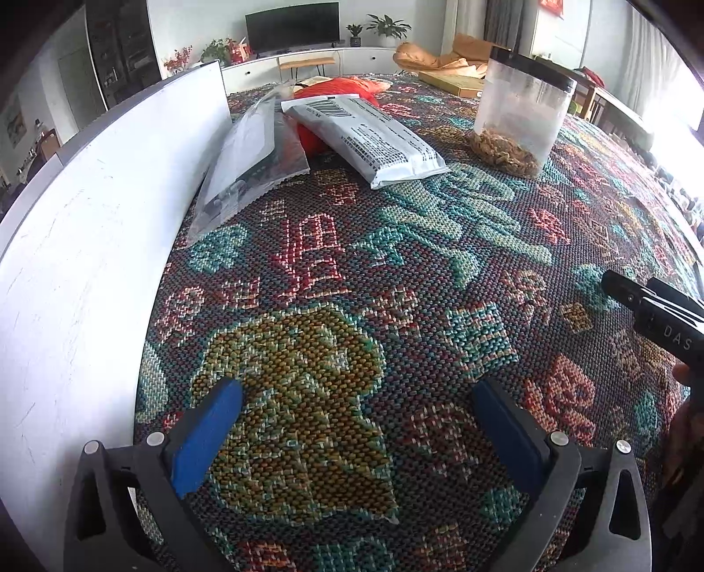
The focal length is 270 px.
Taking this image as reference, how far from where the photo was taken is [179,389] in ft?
0.359

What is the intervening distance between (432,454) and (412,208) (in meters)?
0.149

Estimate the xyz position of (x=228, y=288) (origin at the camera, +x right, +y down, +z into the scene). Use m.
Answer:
(-0.072, -0.008, 0.141)

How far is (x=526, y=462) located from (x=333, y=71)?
2950 millimetres

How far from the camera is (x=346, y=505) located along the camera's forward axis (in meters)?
0.087

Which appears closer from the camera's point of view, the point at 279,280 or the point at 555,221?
the point at 279,280

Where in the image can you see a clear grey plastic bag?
[250,159]

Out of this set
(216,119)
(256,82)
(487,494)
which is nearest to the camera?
(487,494)

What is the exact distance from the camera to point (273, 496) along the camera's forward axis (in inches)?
3.44

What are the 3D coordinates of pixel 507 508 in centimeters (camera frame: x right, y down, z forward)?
(6.7, 9.2, 8.0)

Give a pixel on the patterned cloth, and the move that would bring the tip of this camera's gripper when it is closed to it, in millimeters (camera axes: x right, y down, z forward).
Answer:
(396, 273), offset (22, -51, 15)

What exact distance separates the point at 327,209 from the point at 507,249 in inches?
4.87

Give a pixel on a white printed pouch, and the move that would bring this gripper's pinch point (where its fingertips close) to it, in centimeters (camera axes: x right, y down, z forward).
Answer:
[364,136], offset (0.6, -15.4, 3.7)

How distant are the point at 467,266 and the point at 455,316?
1.41 inches

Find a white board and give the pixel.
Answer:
(88, 246)

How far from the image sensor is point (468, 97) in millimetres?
362

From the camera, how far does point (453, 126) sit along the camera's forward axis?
0.269 m

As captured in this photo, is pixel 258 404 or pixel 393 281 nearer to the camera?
pixel 258 404

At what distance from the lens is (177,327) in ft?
0.417

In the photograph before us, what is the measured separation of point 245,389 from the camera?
11.2 centimetres

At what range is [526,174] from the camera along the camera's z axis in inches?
8.20
